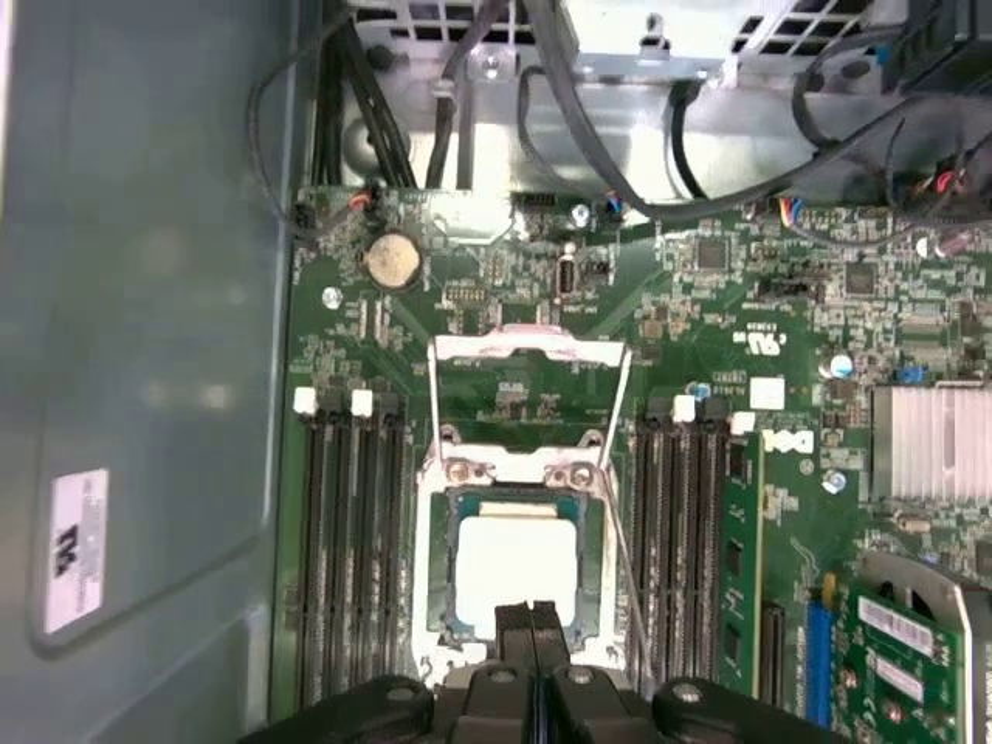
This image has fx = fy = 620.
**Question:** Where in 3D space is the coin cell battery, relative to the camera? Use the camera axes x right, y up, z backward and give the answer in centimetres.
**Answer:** [-3.8, 4.5, -23.2]

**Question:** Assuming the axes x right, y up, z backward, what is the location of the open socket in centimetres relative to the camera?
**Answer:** [-2.1, -6.2, -23.1]

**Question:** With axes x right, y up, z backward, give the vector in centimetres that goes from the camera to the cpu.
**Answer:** [1.0, -6.7, -22.3]

